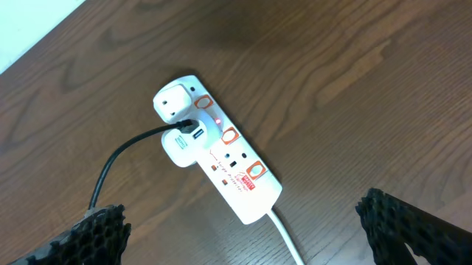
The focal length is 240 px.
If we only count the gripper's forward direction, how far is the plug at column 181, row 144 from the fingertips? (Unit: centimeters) The plug at column 181, row 144 is 17.3 cm ahead.
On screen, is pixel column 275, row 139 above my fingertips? Yes.
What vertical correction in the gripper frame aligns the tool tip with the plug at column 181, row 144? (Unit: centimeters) Go 5.8 cm down.
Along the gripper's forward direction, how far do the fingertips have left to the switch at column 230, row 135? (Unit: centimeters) About 20.3 cm.
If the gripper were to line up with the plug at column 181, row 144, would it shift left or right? left
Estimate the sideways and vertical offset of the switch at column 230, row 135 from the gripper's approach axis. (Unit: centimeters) You'd move 0.6 cm left and 6.0 cm down.
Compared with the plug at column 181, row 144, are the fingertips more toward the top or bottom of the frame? The fingertips are closer to the bottom edge than the plug at column 181, row 144.
